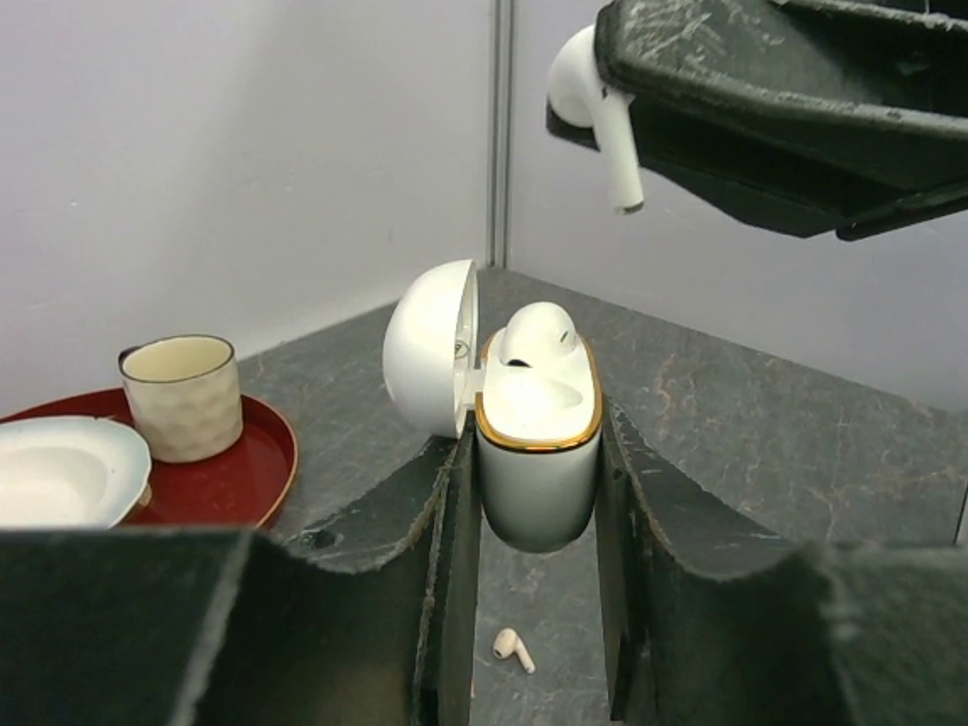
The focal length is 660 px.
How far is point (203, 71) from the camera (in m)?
0.660
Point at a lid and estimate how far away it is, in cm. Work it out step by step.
Pixel: (429, 341)
Edge pixels: (430, 270), (430, 433)
Size in pixels = 433 − 270 = 163 px
Real size ≈ 3.2 cm
Distance from the camera = focal length × real size / size in pixels = 660 × 3.2 / 163 = 13.0 cm
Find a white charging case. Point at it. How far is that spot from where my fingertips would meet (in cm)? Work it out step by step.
Where the fingertips would meet: pixel (542, 415), depth ≈ 14.9 cm
White charging case: pixel (538, 414), depth ≈ 12.2 cm
Ahead = object depth − fingertip depth = 12.2 − 14.9 = -2.7 cm
Right of the fingertips ≈ -0.1 cm
Down from the fingertips ≈ -0.4 cm
Straight-line distance = √(ahead² + right² + down²) = √((-2.7)² + (-0.1)² + (-0.4)²) = 2.7 cm
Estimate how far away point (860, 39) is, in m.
0.123
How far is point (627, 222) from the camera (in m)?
0.948
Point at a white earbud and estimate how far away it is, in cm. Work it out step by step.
Pixel: (587, 102)
Edge pixels: (562, 49), (643, 193)
Size in pixels = √((643 − 562)² + (193 − 49)²) = 165 px
Real size ≈ 2.8 cm
Distance from the camera = focal length × real size / size in pixels = 660 × 2.8 / 165 = 11.2 cm
